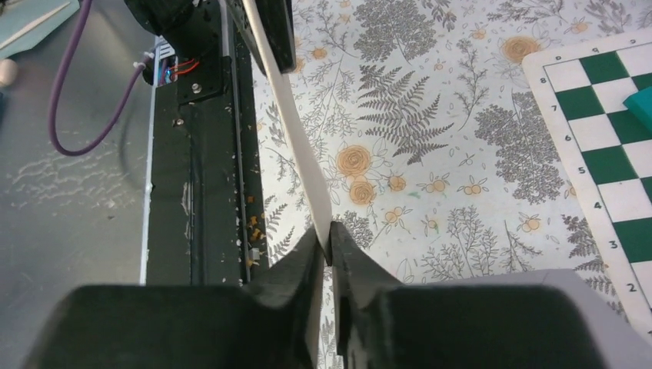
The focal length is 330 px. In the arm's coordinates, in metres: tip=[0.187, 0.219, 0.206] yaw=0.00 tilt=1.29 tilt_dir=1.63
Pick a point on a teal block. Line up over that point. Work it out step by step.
Teal block: at (637, 103)
Spot straight below the gripper: (374, 284)
Error right in the picture ≈ 0.269 m
Error up in the picture ≈ 0.161 m
Picture right, in the arm's axes = (cos(yaw), sin(yaw)) = (cos(0.00), sin(0.00)) = (1.000, 0.000)
Picture up, in the arm's axes = (-sin(yaw), cos(yaw)) = (0.000, 1.000)
Move = error right × picture right + error up × picture up = 0.269 × (1.000, 0.000) + 0.161 × (0.000, 1.000) = (0.269, 0.161) m
New position = tip + move = (0.187, 0.219) + (0.269, 0.161) = (0.456, 0.380) m
Distance to move = √(0.269² + 0.161²) = 0.313 m
Lined up before the move (within 0.02 m)? 0.313 ≥ 0.02, so no
